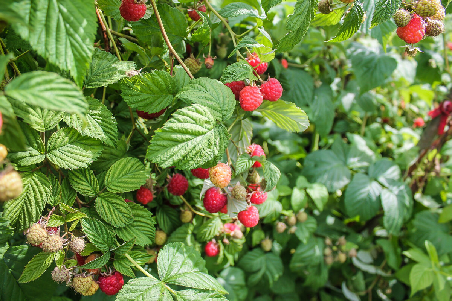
Query: how long is the thing, the ripe red raspberry seen at <150, 114>
Give it in centimeters. Digits only.
Result: 2.5
Query: Guess how far the ripe red raspberry seen at <150, 114> is from the lens. Give it in centimeters. Digits only.
Result: 33.2
